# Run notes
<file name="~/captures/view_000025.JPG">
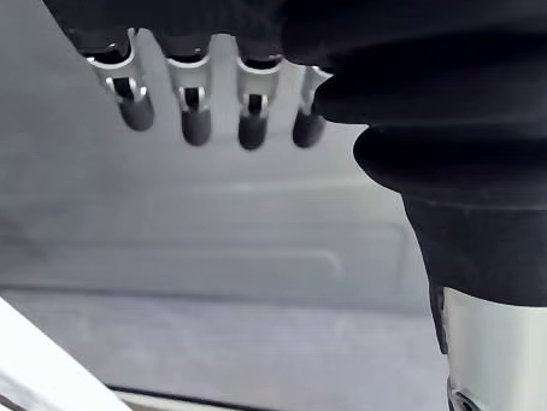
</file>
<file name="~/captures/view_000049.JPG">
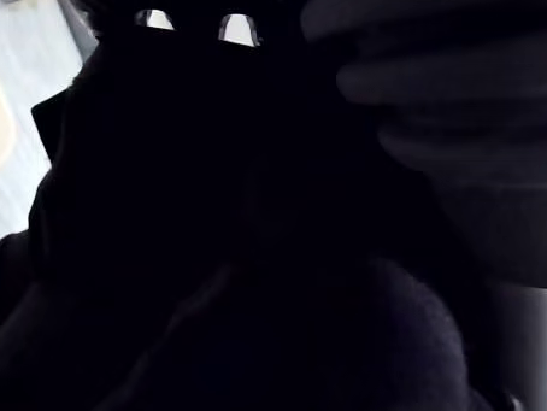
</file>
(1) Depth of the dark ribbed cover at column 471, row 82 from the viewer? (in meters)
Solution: roughly 0.055 m
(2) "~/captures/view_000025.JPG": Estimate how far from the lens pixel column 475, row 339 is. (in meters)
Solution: roughly 0.091 m
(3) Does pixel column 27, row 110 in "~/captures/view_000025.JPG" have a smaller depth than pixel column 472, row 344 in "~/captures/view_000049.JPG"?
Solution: no
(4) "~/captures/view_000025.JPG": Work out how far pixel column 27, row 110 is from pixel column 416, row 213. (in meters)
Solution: roughly 0.210 m
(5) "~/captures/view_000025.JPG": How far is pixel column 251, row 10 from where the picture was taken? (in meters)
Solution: roughly 0.072 m
